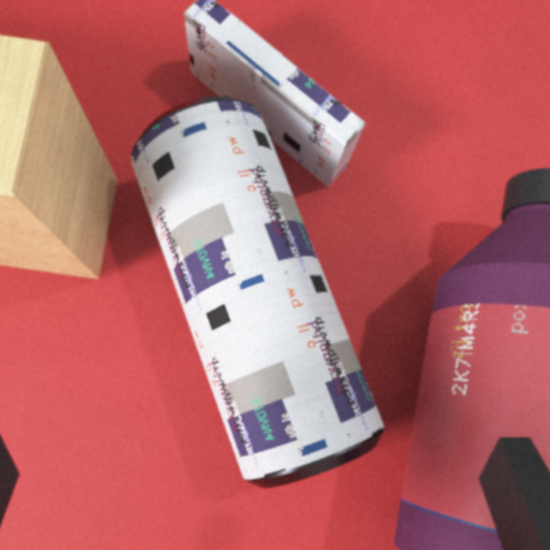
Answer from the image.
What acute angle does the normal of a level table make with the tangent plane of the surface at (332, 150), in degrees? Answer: 0
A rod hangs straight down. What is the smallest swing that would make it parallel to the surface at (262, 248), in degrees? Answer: 79
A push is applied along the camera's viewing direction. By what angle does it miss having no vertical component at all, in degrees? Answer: 75
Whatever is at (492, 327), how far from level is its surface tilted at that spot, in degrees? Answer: 45
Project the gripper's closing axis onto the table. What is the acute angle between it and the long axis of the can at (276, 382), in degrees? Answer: 69
